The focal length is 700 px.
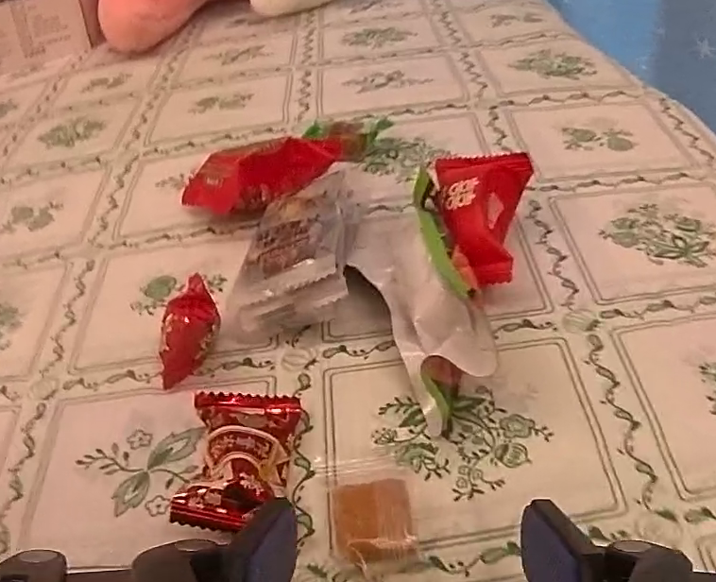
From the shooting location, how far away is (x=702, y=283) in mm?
252

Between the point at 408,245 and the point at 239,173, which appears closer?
the point at 408,245

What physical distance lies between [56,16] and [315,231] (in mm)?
445

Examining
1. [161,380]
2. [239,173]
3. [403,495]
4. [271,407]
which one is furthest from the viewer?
[239,173]

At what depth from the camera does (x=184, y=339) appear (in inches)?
9.46

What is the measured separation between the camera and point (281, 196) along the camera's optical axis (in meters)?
0.303

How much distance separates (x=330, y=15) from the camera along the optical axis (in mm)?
538

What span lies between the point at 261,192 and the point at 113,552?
0.551 ft

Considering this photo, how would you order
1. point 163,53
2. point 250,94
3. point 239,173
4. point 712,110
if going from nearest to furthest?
point 239,173 < point 250,94 < point 163,53 < point 712,110

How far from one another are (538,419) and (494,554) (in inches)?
1.98

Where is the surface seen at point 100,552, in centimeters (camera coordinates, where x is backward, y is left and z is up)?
(-19.4, 7.9, -7.7)

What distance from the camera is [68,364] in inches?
10.26

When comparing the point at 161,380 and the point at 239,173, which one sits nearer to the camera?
the point at 161,380

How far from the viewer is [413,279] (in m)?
0.237

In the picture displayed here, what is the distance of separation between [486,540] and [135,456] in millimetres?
117

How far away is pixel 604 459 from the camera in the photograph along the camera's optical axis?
198mm

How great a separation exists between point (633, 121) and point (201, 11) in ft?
1.337

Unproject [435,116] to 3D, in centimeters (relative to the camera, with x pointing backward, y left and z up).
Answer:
(-37.6, -4.1, 9.5)

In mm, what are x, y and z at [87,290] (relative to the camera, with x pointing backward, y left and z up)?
(-295, 119, 2)

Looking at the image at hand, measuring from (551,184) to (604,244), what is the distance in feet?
0.163

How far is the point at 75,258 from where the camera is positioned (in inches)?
12.45

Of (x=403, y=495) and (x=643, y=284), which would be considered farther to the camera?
(x=643, y=284)

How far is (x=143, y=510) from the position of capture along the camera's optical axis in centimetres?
20.5
